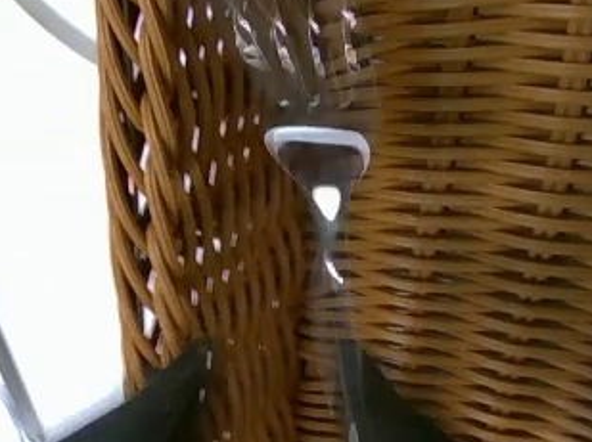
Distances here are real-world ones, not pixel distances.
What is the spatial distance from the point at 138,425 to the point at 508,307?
0.115m

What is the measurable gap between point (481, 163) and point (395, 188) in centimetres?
2.2

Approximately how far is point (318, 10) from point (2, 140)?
0.132 metres

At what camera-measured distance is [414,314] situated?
19.9 cm

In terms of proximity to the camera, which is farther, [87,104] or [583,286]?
[87,104]

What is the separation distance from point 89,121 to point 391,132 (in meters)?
0.101

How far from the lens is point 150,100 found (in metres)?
0.147

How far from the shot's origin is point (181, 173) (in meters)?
0.158

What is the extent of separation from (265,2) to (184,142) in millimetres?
36

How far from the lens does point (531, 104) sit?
6.57 inches

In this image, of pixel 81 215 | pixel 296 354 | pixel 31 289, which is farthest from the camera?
pixel 31 289

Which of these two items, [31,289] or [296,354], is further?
[31,289]

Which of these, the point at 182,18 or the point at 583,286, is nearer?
the point at 182,18

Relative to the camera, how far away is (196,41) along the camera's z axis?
0.487 feet

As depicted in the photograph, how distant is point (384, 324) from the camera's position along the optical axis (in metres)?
0.206

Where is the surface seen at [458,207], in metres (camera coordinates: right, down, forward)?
(0.040, -0.003, 0.184)

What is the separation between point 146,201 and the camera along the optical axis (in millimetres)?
156

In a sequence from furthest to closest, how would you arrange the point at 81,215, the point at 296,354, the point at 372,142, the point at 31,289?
1. the point at 31,289
2. the point at 81,215
3. the point at 296,354
4. the point at 372,142

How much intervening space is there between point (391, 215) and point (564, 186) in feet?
0.139

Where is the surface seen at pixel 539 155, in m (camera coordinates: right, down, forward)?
(0.055, -0.015, 0.170)

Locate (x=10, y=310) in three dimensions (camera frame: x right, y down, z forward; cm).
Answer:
(-11.0, 3.5, 29.0)

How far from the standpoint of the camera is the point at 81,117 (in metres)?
0.234

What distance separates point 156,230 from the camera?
157mm
